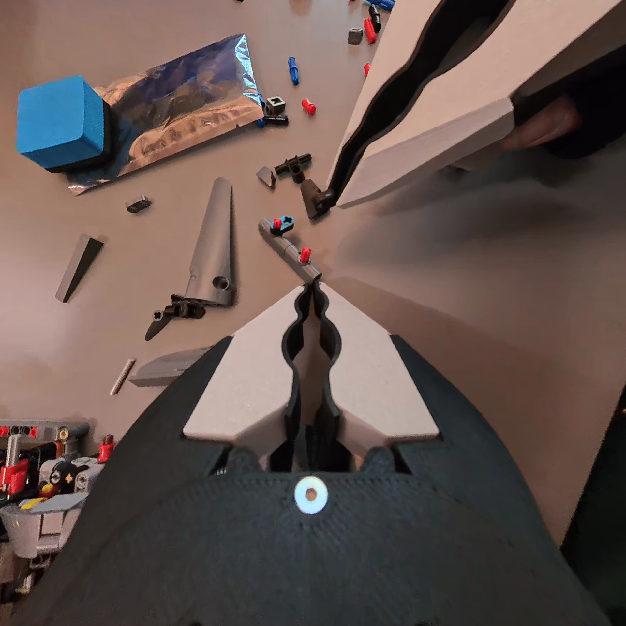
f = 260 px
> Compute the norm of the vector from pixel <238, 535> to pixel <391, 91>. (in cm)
13.4cm.
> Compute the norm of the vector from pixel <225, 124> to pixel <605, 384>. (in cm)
25.5cm.
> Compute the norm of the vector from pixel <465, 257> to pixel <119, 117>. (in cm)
25.4cm.
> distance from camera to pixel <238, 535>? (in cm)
4.4cm.
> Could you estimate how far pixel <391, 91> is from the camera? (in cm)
9.4cm.
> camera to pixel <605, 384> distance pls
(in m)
0.126m.
